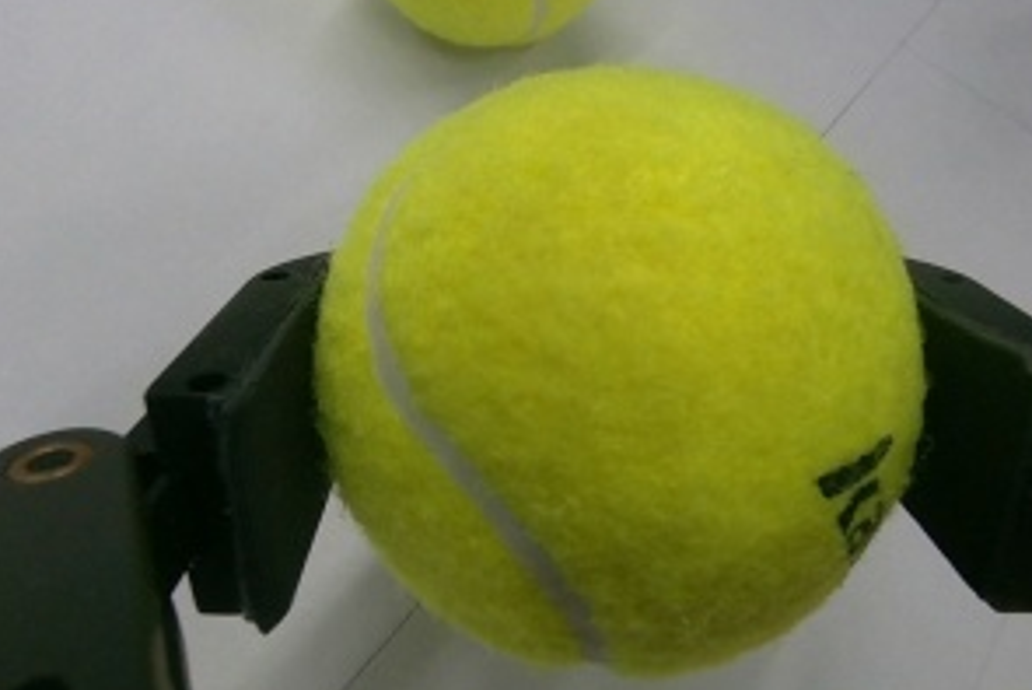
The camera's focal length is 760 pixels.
Query: How much jaw opening does the tennis ball located at [620, 355] require? Report lengths in inches.
Result: 2.1
